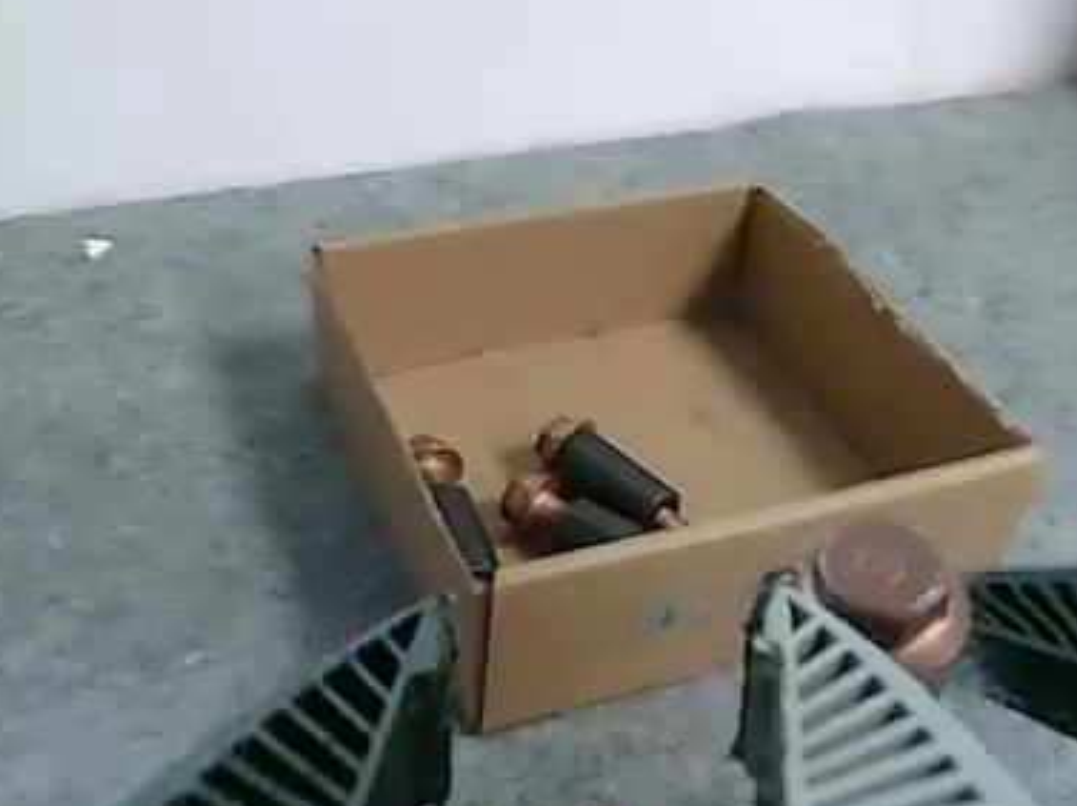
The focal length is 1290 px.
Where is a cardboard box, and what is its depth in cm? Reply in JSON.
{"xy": [695, 321], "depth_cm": 45.4}
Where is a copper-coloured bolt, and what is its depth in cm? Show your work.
Pixel: (881, 575)
Edge pixels: (832, 538), (966, 644)
Apparent size = sqrt((966 - 832)^2 + (644 - 538)^2) = 171 px
Physical size: about 1.9 cm
Depth = focal length * physical size / apparent size = 1290 * 1.9 / 171 = 14.3 cm
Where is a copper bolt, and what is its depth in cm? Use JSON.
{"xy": [444, 450], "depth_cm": 36.4}
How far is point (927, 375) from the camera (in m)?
0.368
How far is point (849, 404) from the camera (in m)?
0.403
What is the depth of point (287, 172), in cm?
51.9
